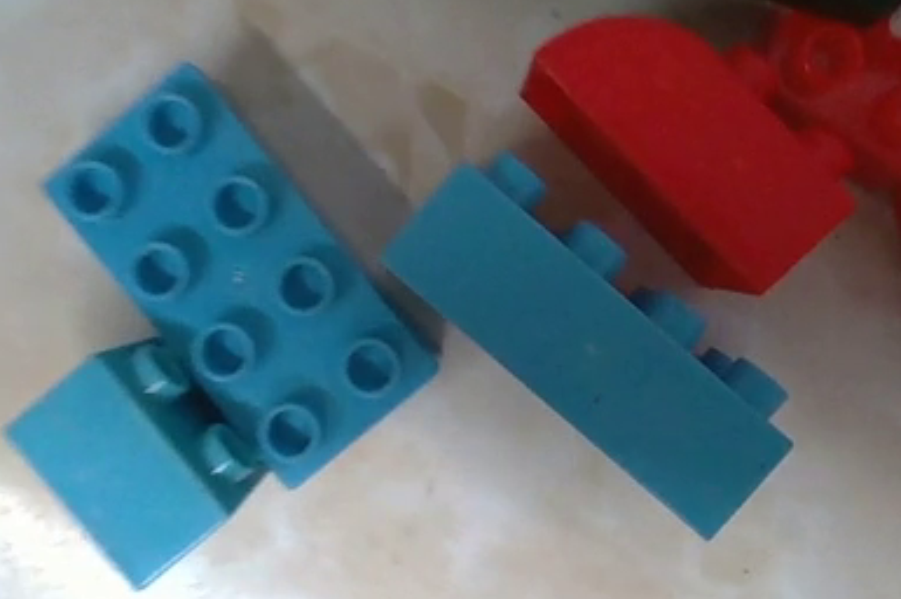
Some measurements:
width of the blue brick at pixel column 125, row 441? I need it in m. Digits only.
0.026
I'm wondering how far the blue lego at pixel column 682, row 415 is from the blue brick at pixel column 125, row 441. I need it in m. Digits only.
0.081
